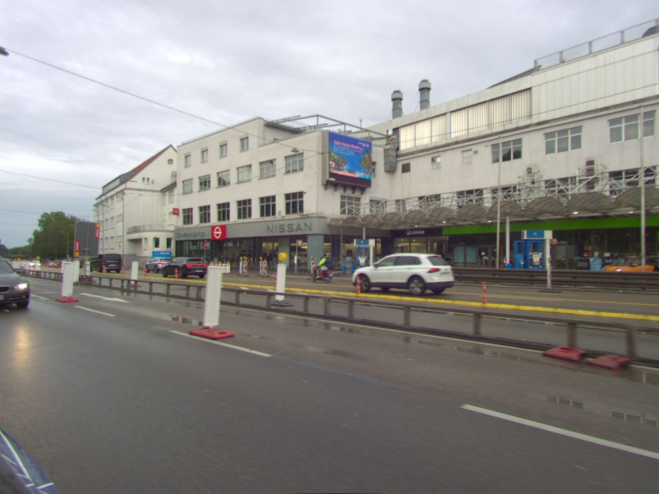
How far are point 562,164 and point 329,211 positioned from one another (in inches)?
812

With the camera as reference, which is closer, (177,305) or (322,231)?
(177,305)

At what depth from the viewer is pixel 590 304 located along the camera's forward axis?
41.8 feet

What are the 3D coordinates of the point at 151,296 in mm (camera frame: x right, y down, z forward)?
(-6490, 1767, 15171)

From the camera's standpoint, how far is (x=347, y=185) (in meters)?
41.2

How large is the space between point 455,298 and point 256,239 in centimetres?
3329

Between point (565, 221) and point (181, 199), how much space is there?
153 feet

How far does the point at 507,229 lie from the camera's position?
118 feet

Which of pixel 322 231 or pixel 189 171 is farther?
pixel 189 171

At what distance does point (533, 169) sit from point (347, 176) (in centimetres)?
1679

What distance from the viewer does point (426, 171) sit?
43.1 metres

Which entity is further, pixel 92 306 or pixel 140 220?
pixel 140 220

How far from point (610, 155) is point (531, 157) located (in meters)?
5.91

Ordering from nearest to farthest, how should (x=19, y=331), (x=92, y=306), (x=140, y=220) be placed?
(x=19, y=331)
(x=92, y=306)
(x=140, y=220)

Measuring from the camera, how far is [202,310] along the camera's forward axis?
442 inches

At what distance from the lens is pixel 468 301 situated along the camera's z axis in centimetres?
1399

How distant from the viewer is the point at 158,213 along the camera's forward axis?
247ft

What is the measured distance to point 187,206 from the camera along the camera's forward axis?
5608 cm

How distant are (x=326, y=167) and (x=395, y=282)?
24794 mm

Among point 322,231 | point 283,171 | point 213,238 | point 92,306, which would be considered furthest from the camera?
point 213,238

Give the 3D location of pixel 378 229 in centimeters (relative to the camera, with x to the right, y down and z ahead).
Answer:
(535, -187, 4487)

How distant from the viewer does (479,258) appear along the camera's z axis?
1498 inches

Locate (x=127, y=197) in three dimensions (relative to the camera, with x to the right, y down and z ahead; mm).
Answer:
(-35165, -8435, 72423)
